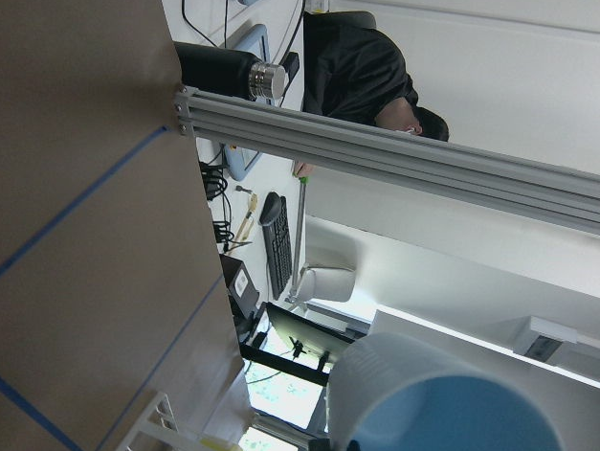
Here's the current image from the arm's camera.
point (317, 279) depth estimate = 2.709 m
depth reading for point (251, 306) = 1.266 m
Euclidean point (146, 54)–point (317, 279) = 2.252 m
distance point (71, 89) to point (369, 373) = 0.434 m
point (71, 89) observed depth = 0.455 m
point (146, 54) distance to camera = 0.540 m
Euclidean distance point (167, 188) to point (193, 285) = 0.233 m
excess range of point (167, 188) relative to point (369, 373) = 0.491 m
